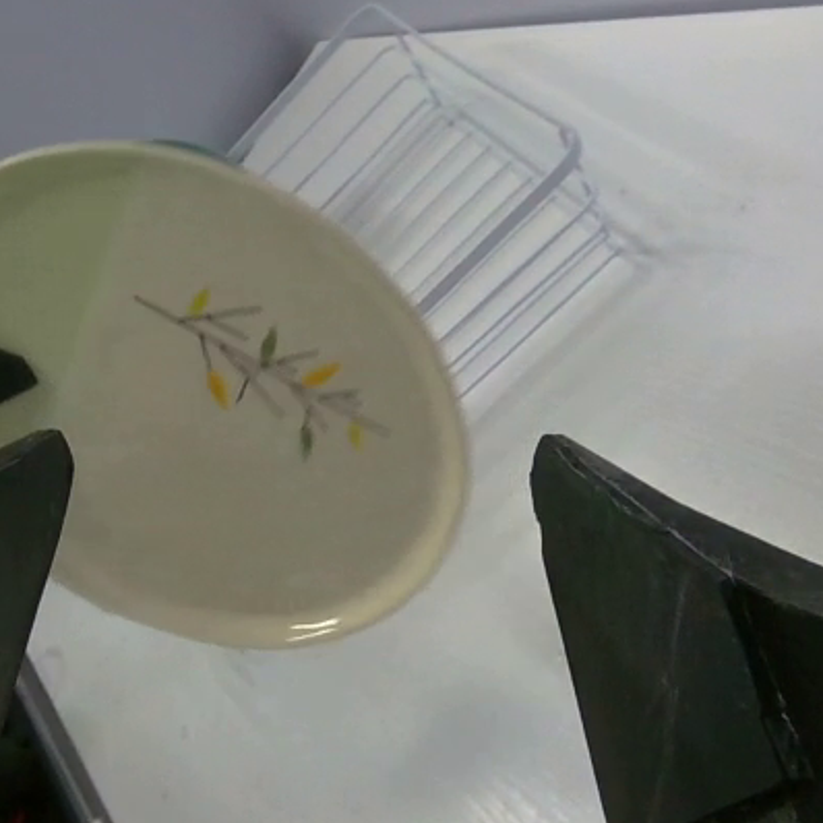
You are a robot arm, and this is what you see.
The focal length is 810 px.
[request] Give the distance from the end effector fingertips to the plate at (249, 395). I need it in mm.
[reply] 124 mm.
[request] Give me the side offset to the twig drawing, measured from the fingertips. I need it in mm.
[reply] 6 mm left.
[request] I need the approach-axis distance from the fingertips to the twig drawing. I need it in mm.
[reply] 81 mm.
